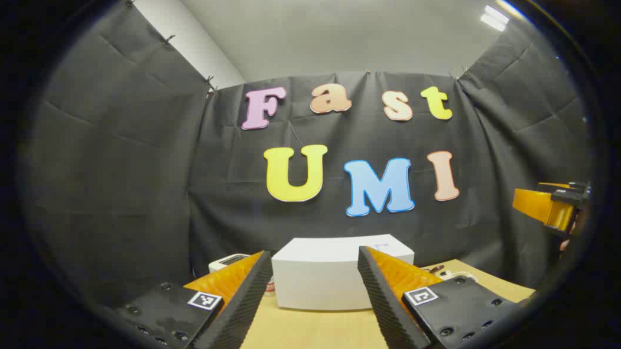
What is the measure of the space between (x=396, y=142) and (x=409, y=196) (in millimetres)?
358

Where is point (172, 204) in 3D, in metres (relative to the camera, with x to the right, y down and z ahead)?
(-0.794, 0.206, 0.871)

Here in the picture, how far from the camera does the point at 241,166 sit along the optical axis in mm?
1059

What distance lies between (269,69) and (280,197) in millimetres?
2562

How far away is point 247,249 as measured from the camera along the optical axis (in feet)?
3.06

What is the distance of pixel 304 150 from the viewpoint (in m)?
1.04

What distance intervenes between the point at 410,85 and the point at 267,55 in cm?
215.8

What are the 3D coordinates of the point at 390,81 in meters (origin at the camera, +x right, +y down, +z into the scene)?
(0.587, -0.768, 1.136)

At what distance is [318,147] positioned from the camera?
3.416ft

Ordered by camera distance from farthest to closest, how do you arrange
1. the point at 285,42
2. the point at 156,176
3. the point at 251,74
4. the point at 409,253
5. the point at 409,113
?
the point at 251,74 → the point at 285,42 → the point at 409,113 → the point at 156,176 → the point at 409,253

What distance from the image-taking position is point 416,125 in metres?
1.01

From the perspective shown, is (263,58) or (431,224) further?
(263,58)

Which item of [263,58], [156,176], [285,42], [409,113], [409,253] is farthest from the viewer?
[263,58]

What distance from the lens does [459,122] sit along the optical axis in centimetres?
97.2

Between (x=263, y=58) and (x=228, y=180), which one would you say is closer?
(x=228, y=180)

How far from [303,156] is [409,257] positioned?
2.557 feet

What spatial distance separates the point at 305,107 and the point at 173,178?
971 mm

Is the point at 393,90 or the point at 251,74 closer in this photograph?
the point at 393,90

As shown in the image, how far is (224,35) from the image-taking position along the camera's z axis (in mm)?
1720

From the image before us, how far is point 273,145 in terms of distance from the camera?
1.09 meters

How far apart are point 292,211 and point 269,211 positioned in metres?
0.13

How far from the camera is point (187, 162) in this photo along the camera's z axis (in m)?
1.03

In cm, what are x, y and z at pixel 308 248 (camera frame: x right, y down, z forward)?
(-0.9, 31.5, 65.4)
